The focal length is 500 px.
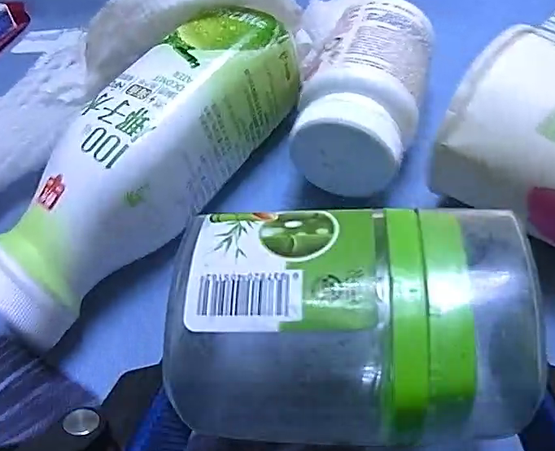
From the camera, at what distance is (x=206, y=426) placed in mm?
91

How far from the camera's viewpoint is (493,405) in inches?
3.10

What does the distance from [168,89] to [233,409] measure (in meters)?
0.121

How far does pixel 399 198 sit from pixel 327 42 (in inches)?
2.78

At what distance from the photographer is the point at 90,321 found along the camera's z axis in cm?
17.7

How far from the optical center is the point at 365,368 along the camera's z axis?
82 millimetres

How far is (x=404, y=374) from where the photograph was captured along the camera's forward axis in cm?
8.0

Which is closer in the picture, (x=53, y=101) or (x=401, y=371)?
(x=401, y=371)

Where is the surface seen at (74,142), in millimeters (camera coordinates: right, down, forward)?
(-73, -28, 167)

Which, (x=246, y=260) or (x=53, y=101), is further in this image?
(x=53, y=101)

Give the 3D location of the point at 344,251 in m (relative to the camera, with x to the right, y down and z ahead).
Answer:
(0.013, 0.005, 0.094)

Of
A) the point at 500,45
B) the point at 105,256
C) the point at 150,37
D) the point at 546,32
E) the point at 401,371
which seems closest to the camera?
the point at 401,371

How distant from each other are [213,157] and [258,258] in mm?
95

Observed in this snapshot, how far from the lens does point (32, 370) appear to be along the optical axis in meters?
0.168

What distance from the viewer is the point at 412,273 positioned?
0.088 meters

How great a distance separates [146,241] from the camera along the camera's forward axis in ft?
0.585

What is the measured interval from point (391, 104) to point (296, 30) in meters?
0.059

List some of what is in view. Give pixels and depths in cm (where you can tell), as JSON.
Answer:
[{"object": "small white bottle", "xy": [359, 105], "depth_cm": 16.8}, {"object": "green band", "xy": [406, 330]}, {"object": "tall green-and-white bottle", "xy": [146, 146], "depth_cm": 16.2}]
